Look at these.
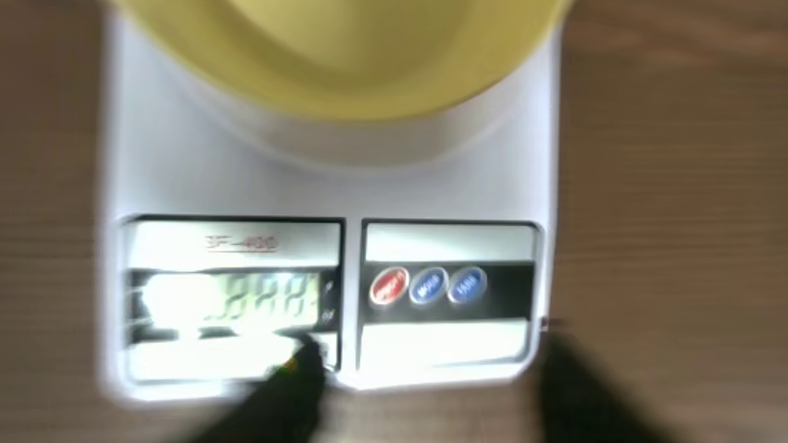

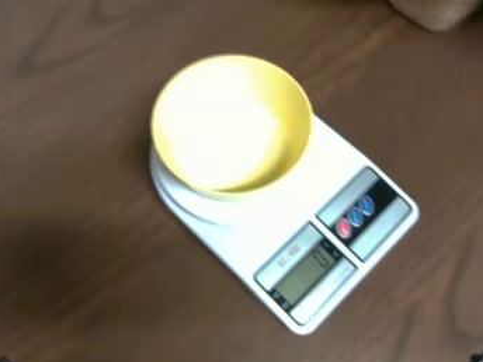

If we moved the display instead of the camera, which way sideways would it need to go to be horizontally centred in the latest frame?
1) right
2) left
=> 2
